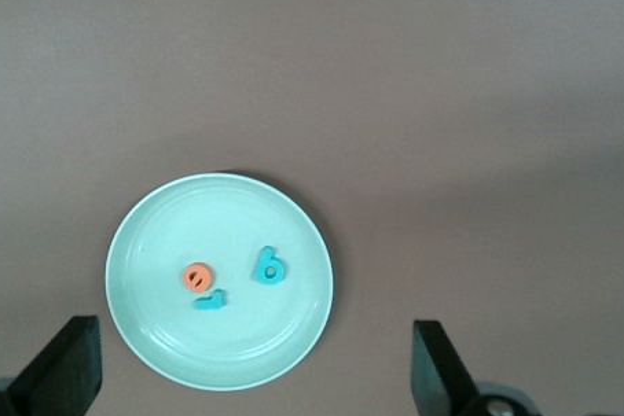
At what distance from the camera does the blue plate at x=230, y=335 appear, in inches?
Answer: 19.3 in from the camera.
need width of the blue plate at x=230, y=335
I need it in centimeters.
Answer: Best guess: 19.8 cm.
